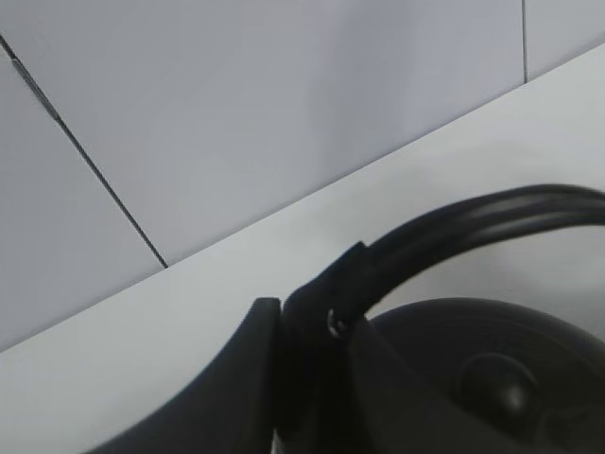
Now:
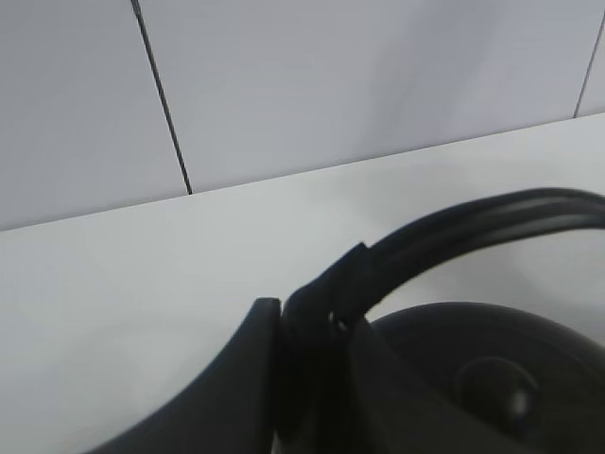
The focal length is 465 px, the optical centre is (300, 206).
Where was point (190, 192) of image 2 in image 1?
[165, 266]
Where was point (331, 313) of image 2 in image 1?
on the gripper
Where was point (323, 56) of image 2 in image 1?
[254, 101]
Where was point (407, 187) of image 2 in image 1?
[375, 203]
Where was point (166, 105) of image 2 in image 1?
[114, 193]
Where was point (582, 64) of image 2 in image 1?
[517, 30]
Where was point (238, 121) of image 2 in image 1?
[191, 186]
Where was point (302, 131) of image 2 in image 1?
[257, 177]
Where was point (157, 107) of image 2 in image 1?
[105, 198]
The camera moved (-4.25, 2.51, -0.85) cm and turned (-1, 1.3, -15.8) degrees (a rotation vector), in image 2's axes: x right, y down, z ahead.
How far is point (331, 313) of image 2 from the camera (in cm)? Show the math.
Match in image 1: it moves with the camera, so can't triangulate
Depth ≈ 9.8 cm
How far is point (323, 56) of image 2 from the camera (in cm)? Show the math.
Match in image 1: (254, 101)
Lens distortion: small
With the camera's turn undone = (254, 101) rotated by (1, -1.3, 15.8) degrees = (275, 82)
Disparity in x = 275 - 323 = -48 px
Pixels from centre = 275 - 300 = -25 px
Depth = (focal length · move right - pixels from centre · move ahead) / disparity = (465 · (-4.25) - (-25) · (-0.85)) / (-48) = (-1976.25 - 21.25) / (-48) = -1997.5 / (-48) = 41.6 cm
